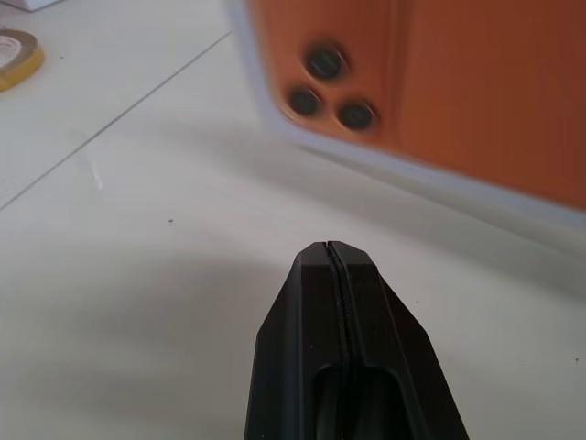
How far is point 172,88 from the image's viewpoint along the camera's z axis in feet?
0.852

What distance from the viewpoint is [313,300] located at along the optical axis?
68mm

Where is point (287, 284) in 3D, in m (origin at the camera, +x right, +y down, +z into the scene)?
(-0.001, 0.013, 0.077)

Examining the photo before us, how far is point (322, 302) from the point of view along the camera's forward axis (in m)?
0.068

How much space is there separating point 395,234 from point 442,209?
31mm

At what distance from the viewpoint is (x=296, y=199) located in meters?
0.188

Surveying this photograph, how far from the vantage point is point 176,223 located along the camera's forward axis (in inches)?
7.12

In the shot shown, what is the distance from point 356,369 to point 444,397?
1.4 cm

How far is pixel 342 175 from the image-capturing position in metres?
0.197

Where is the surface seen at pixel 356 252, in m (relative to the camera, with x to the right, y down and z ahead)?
(0.015, 0.007, 0.084)

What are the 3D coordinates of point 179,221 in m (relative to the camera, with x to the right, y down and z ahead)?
(-0.057, 0.000, 0.182)

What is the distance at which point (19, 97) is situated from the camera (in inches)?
10.54

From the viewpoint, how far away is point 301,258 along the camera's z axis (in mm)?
81

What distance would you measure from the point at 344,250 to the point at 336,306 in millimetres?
20

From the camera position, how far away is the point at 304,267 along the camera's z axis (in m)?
0.077

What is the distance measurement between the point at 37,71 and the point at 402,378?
35.7cm
